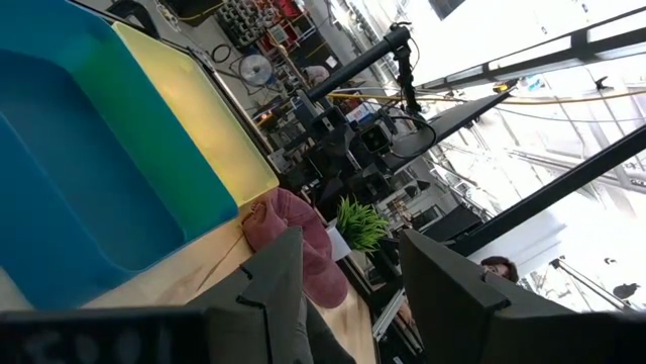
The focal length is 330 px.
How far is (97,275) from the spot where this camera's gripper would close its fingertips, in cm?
18.3

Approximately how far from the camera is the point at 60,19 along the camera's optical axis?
1.040 ft

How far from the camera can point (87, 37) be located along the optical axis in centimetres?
35.8

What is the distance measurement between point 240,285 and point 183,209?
1.155 feet

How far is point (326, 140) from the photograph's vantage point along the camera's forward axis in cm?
71.7

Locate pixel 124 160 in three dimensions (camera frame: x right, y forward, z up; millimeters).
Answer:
(-234, 377, 29)

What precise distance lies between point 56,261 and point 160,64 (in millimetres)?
384

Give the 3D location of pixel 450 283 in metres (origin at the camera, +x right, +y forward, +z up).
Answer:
(0.028, 0.073, -0.022)

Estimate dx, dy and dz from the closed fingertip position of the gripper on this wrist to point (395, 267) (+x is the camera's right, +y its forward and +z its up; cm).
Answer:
(18.6, 81.1, -21.2)

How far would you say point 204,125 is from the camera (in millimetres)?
532

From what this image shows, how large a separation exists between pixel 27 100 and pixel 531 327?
42.2 centimetres

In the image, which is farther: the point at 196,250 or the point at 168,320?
the point at 196,250

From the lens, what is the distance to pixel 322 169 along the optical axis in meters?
0.764

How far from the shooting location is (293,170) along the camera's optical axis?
2.690ft

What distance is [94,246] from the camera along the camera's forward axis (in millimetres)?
199

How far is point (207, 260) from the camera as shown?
0.380m

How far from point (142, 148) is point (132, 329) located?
1.323 ft

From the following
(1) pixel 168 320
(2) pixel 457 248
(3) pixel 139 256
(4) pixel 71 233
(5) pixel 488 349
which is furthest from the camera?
(2) pixel 457 248

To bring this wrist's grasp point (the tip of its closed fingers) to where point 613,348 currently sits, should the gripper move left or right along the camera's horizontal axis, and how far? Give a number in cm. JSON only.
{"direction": "right", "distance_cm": 2.4}

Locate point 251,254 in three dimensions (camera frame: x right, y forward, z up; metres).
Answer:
(-0.110, 0.484, -0.102)

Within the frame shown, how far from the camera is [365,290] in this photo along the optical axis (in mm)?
891

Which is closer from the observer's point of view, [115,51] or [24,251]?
[24,251]

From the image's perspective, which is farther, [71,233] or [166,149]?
[166,149]

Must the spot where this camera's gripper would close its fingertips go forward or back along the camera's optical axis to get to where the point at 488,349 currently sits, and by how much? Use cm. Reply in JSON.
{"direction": "back", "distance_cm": 4.9}

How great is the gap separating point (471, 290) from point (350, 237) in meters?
0.733

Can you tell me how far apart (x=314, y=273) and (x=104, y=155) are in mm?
398

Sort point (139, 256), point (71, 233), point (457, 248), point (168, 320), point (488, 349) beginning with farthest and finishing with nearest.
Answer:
point (457, 248), point (139, 256), point (71, 233), point (488, 349), point (168, 320)
